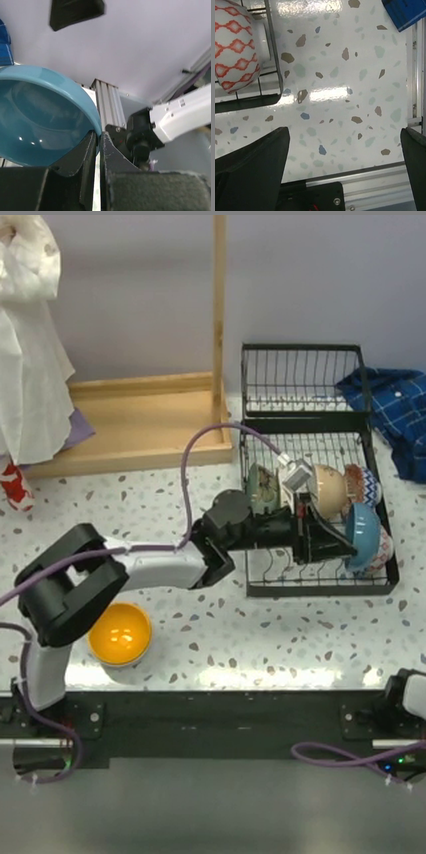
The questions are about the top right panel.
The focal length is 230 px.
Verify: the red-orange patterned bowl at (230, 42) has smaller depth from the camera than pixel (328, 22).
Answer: yes
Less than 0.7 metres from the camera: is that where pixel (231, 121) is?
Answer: yes
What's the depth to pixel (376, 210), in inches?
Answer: around 18.1 inches
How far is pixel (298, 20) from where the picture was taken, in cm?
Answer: around 35.0 centimetres
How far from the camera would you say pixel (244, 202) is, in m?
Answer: around 0.089 metres
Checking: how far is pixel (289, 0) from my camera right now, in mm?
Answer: around 341 millimetres
